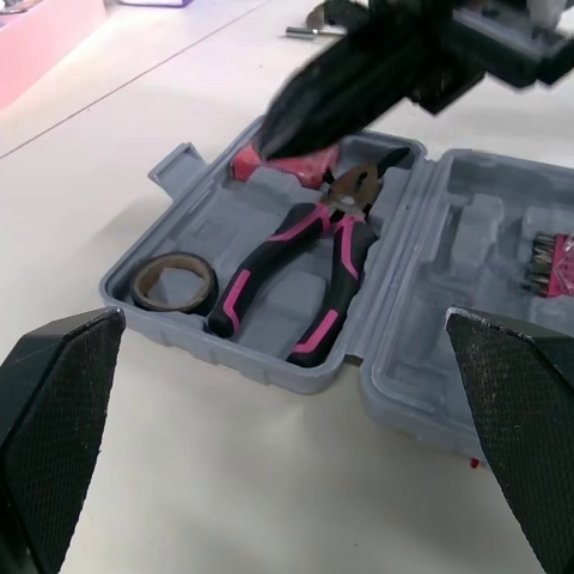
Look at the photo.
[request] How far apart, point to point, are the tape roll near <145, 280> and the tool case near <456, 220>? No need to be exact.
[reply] 7 inches
